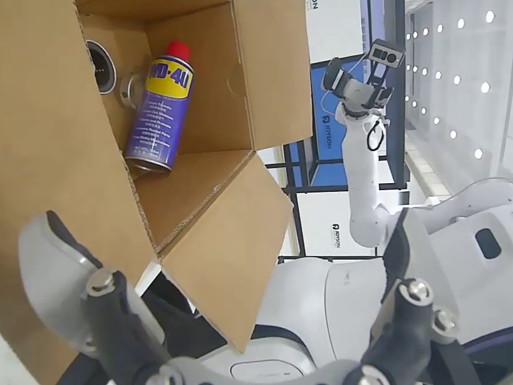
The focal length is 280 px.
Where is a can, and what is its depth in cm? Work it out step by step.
Pixel: (151, 147)
Opposite edges: (141, 99), (185, 113)
Span in the image = √((185 − 141)² + (113 − 99)²) = 46 px
Actual span ≈ 6.1 cm
Depth = focal length × actual span ÷ span in the image = 280 × 6.1 ÷ 46 = 37.1 cm
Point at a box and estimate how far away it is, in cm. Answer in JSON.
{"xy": [51, 134], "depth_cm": 13.3}
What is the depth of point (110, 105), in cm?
36.6
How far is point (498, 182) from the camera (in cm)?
54.6
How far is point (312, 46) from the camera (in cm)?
272.6
